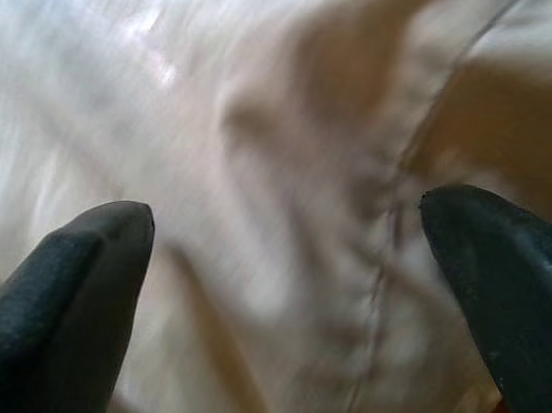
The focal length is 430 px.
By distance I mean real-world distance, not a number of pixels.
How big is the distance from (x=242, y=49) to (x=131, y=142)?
4.5 centimetres

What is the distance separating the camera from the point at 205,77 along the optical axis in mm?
115

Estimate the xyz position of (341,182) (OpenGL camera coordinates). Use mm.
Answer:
(15, 6, -101)

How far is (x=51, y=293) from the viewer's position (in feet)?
0.200

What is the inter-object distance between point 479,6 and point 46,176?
14.0 cm

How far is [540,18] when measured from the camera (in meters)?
0.084

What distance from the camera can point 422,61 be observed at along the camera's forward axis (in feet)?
0.294

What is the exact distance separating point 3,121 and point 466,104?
0.513ft

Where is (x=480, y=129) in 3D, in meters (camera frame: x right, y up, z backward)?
(0.047, 0.018, -0.094)

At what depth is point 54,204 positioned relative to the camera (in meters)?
0.144

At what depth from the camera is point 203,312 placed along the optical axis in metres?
0.116

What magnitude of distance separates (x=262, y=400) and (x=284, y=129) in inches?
2.82

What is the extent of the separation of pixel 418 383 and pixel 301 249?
0.048 meters

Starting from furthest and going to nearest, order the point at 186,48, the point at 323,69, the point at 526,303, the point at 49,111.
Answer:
the point at 49,111 > the point at 186,48 > the point at 323,69 > the point at 526,303

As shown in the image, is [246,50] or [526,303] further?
[246,50]

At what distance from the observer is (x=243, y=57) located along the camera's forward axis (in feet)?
0.351

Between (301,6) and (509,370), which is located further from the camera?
(301,6)

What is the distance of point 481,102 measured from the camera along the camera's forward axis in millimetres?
91

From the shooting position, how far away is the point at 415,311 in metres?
0.106

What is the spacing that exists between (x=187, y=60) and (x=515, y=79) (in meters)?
0.085

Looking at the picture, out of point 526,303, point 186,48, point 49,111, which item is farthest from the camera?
point 49,111

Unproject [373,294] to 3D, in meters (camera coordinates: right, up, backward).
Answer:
(0.024, -0.022, -0.104)

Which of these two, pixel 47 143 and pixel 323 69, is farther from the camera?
pixel 47 143
